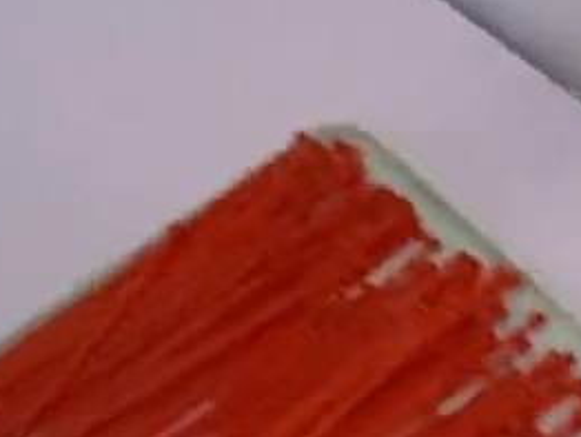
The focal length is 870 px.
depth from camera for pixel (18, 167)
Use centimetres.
61 centimetres
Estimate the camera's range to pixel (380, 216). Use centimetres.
55 centimetres
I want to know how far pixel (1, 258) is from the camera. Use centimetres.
57 centimetres
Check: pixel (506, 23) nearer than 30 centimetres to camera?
no
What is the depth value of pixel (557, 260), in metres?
0.52 metres
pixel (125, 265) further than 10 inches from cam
yes
